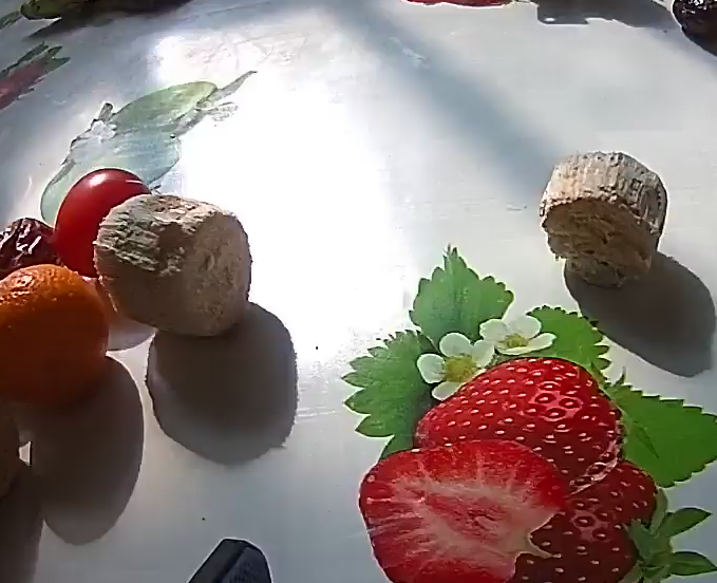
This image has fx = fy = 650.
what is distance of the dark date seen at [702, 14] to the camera 0.218 m
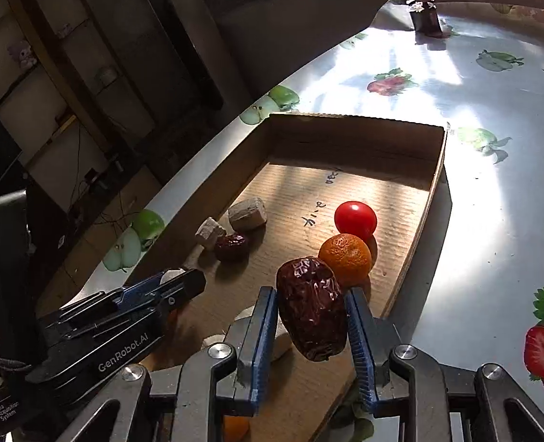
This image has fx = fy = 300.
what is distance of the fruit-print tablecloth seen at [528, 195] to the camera 0.172 m
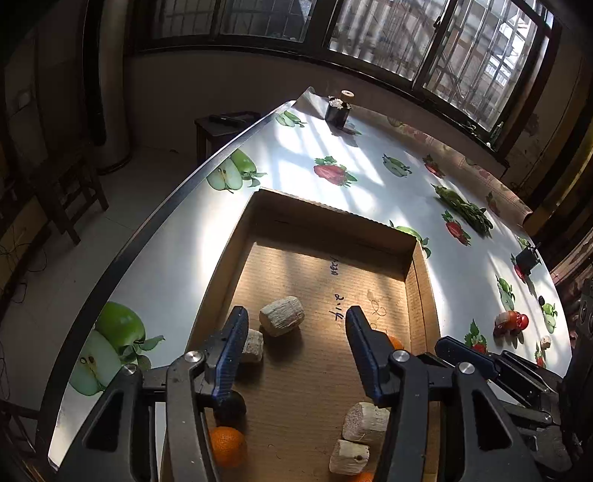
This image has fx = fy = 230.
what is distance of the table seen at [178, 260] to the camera 0.199 m
